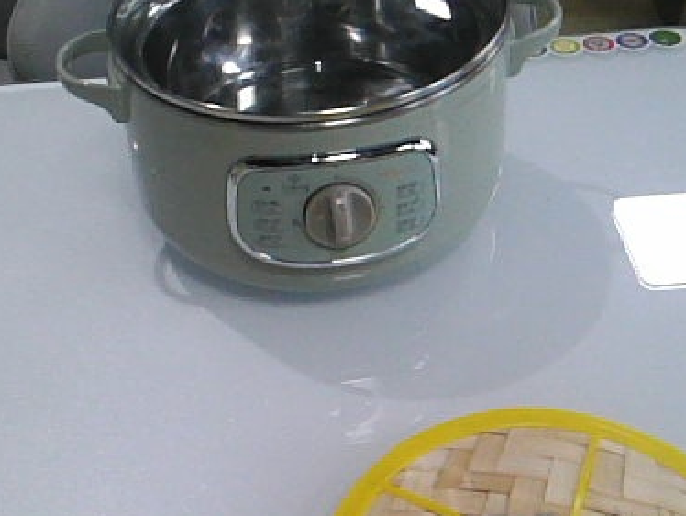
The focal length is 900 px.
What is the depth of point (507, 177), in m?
0.65
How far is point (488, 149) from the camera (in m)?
0.54
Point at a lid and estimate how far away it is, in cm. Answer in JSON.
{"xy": [391, 6], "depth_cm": 56.4}
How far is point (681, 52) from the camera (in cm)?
74.8
